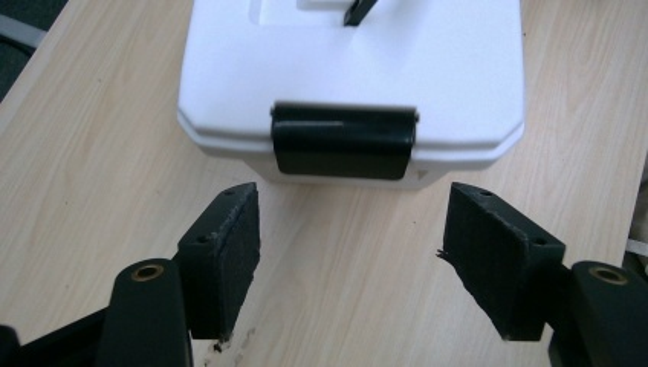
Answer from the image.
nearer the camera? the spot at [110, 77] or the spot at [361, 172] the spot at [361, 172]
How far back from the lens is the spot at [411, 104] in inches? ~6.2 inches
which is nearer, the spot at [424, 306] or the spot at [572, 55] the spot at [424, 306]
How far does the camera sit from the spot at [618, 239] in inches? ~10.8 inches
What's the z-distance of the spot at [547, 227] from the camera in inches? ~11.0 inches
